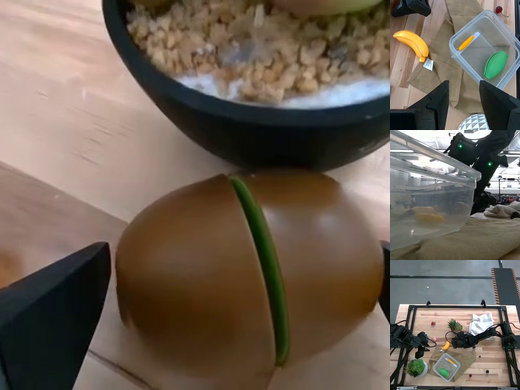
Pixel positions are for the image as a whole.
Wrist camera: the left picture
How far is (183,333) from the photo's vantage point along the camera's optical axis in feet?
0.246

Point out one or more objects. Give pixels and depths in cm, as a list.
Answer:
- brown kiwi (249, 275): 7.2 cm

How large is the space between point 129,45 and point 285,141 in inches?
1.73

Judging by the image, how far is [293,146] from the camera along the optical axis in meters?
0.078

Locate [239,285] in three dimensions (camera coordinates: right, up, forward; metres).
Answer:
(0.009, -0.018, 0.071)

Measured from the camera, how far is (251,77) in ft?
0.239

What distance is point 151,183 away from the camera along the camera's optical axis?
135 millimetres

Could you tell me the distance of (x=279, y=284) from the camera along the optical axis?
7.2cm

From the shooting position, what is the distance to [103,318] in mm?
118

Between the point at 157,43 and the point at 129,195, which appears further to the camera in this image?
the point at 129,195

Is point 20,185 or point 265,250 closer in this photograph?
point 265,250

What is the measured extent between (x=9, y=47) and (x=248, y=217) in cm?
16.4

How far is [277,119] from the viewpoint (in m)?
0.070

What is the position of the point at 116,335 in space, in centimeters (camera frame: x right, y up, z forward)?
(-2.5, -4.6, 11.5)

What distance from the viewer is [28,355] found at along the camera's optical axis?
0.069m

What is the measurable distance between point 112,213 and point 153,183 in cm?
1.9

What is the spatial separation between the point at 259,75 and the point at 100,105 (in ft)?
0.323

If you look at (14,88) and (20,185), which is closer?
(20,185)
